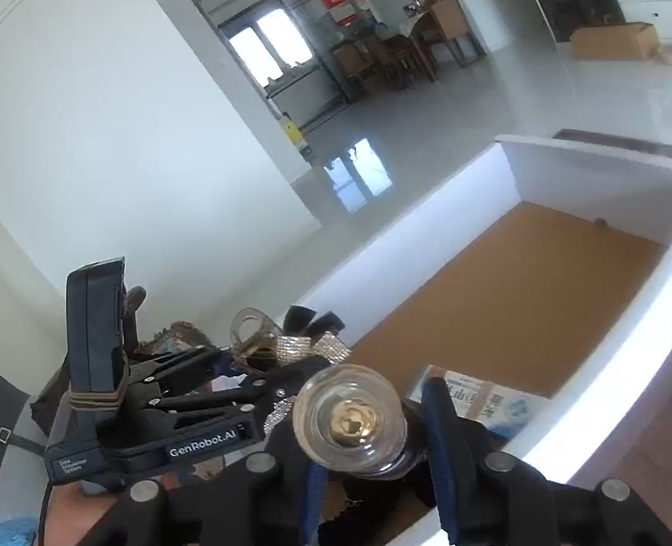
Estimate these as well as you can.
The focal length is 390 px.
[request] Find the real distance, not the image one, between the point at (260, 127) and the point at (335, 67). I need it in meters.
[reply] 2.40
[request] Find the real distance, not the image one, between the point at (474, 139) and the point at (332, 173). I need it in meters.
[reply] 1.29
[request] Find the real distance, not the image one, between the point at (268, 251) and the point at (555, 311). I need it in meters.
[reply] 1.96
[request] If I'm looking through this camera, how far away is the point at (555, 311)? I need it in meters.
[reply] 0.34
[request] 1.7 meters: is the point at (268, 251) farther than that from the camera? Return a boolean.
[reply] true
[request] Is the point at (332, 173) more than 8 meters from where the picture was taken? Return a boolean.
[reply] false
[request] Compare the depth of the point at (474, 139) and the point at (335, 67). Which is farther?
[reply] point at (335, 67)
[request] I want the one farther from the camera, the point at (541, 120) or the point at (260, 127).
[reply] point at (260, 127)
